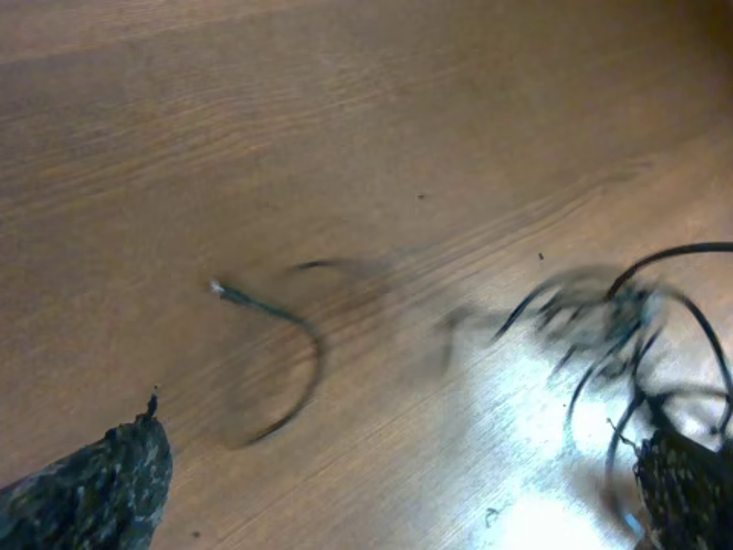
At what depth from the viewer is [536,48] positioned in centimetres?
52.9

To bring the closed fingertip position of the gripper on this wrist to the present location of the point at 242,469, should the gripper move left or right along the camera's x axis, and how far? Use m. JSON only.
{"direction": "left", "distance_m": 0.090}

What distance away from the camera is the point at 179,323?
1.131ft

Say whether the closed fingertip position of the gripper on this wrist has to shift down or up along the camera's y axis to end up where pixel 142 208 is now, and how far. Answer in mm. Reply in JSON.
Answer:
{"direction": "up", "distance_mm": 79}

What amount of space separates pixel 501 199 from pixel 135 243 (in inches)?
12.22

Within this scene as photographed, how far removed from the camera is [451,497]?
0.38 meters

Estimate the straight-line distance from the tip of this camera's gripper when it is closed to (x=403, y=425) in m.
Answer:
0.30

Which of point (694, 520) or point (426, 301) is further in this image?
point (426, 301)

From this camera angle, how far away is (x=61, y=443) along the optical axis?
30.9 cm

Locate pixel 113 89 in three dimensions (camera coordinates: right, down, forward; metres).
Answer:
(-0.176, -0.130, 0.365)

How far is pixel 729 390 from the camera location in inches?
20.65

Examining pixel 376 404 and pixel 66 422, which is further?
pixel 376 404

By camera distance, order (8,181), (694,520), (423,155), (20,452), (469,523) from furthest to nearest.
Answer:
(423,155)
(469,523)
(8,181)
(20,452)
(694,520)

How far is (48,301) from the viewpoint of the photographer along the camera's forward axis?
0.32 metres

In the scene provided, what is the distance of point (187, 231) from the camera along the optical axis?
36.0 centimetres

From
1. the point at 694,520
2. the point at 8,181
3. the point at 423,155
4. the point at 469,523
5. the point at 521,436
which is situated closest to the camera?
the point at 694,520

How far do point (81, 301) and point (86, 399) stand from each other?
0.06 m

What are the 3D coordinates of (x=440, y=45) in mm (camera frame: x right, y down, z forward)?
(73, -225, 480)

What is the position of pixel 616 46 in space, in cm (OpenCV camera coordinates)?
(30.8, -28.2, 58.1)

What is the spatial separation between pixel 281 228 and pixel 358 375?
0.12 metres

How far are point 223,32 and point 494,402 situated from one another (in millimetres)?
373

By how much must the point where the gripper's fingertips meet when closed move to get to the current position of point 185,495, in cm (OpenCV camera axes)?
(-12.2, 10.5, 22.9)

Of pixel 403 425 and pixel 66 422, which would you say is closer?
pixel 66 422

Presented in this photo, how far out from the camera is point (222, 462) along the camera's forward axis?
33.5 cm

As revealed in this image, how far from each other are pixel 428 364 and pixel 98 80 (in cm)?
31.7

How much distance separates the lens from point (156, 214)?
356 mm

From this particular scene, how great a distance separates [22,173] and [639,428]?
0.55 meters
